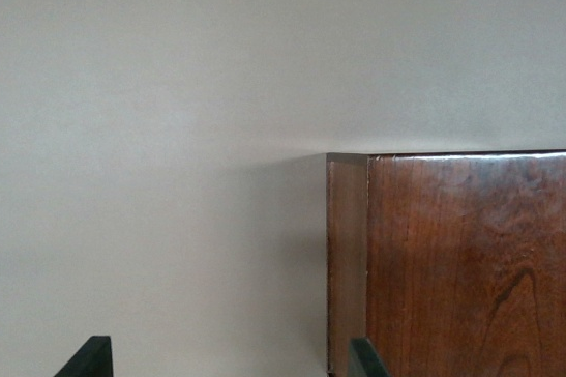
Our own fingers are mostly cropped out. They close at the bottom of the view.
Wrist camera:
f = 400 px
Relative to the gripper, the box located at (x=479, y=285) is on the right.
In the pointing direction, the distance still to close between the jaws and the box located at (x=479, y=285) is 8.9 inches.
